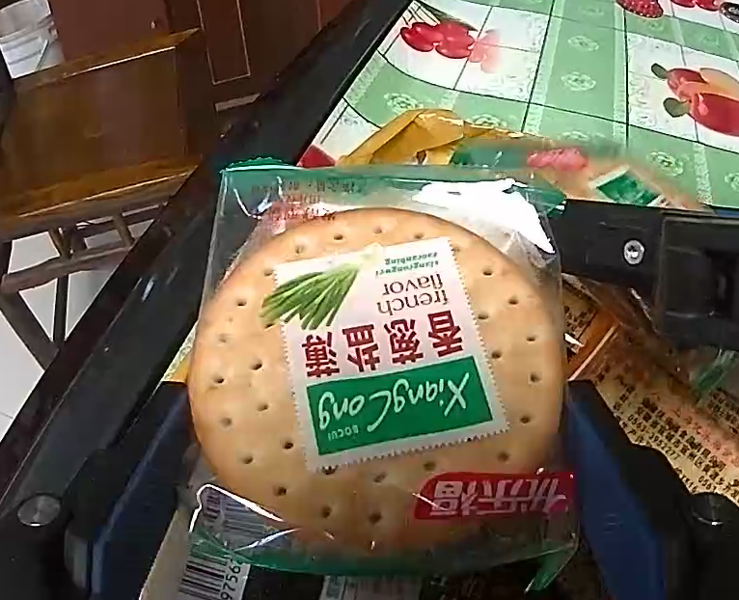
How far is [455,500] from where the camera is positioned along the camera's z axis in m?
0.098

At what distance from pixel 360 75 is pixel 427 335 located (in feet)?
0.800

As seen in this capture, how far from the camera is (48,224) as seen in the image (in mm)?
676

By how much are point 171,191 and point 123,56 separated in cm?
39.8

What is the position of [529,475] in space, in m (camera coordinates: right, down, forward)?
(0.028, 0.031, 0.099)

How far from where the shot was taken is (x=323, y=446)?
0.102m

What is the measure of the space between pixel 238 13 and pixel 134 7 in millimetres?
257

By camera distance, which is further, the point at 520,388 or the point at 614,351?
the point at 614,351

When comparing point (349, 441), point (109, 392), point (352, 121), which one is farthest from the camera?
point (352, 121)

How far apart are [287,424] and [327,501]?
0.051 ft

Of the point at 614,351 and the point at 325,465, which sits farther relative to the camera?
the point at 614,351

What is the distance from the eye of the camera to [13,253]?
0.823m

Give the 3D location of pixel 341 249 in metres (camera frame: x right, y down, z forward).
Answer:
(-0.006, -0.010, 0.122)

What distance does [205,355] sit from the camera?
111 mm

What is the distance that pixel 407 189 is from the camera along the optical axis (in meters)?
0.133

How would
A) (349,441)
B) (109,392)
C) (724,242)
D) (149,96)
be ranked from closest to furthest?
(724,242) → (349,441) → (109,392) → (149,96)

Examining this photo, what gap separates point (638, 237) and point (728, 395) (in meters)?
0.066

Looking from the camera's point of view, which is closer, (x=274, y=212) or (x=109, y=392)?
(x=274, y=212)

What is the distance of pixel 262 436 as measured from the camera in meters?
0.103

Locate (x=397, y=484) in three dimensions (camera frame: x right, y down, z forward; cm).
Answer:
(0.5, 3.2, 9.9)

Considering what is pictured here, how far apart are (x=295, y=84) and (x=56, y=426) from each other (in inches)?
8.97

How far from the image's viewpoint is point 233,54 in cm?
136.5

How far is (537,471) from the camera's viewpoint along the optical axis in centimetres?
10.0
